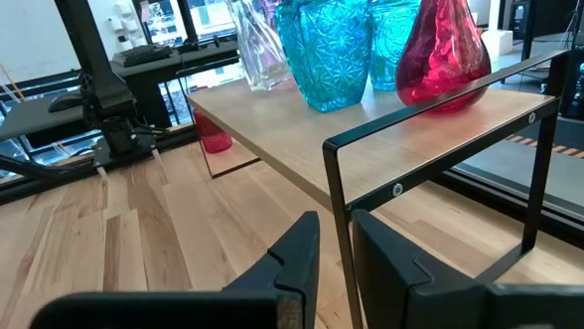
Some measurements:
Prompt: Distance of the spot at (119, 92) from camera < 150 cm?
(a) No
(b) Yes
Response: b

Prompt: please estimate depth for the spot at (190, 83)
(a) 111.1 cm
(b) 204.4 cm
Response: a

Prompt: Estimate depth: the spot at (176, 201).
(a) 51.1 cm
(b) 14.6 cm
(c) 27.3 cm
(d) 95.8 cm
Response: a

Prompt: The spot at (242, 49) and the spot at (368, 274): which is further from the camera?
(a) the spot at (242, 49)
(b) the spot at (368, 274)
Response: a

